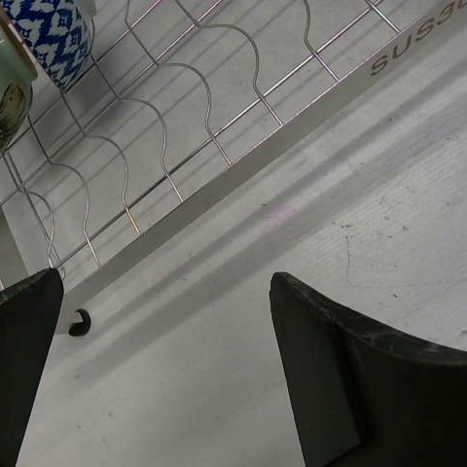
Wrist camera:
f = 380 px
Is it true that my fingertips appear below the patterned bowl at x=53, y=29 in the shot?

yes

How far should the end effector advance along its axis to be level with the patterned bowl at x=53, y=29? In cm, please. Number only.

18.2

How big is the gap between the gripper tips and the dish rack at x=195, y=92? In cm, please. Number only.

21.1

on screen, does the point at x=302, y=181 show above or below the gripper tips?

above

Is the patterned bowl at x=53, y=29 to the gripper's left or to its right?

left

